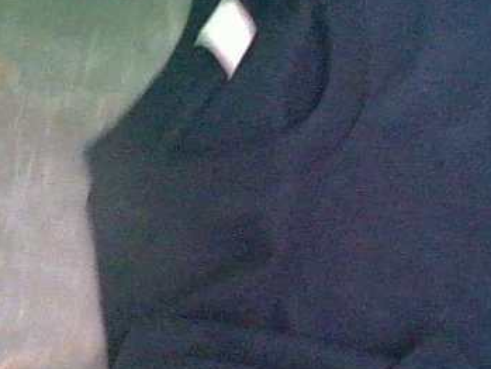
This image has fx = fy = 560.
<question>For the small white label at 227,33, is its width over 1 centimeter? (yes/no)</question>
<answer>Yes</answer>
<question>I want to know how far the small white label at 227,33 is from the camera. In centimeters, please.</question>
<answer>~27.9 centimeters</answer>
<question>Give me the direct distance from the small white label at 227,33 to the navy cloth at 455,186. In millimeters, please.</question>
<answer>~144 millimeters</answer>
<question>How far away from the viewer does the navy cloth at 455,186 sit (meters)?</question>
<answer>~0.298 meters</answer>
